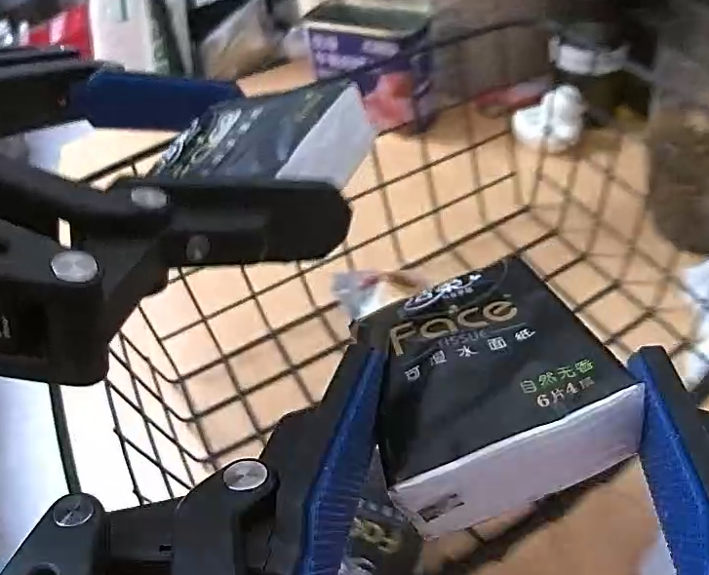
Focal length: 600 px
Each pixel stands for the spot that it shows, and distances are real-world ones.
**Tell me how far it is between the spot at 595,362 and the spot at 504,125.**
approx 352 mm

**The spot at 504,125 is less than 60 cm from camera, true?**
yes

